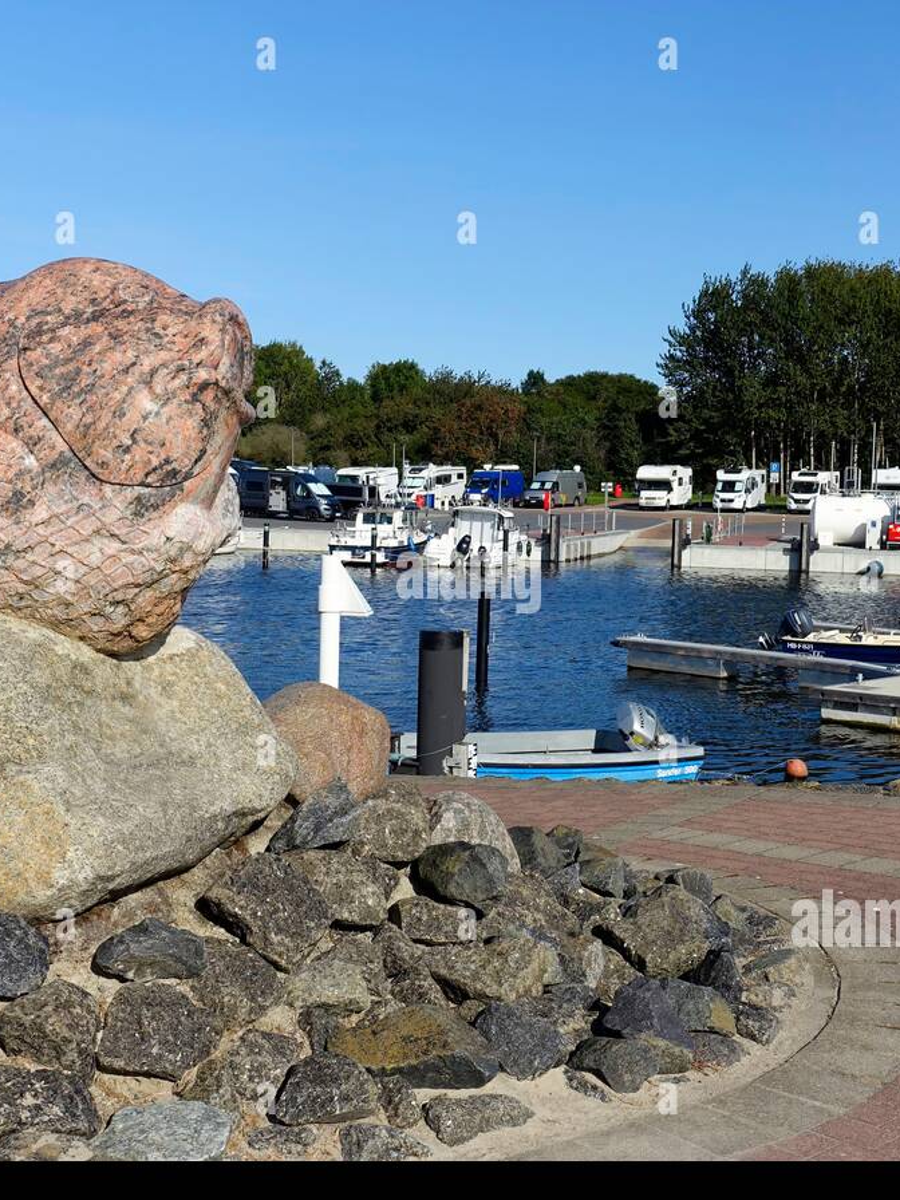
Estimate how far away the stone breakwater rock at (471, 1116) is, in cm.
515.6
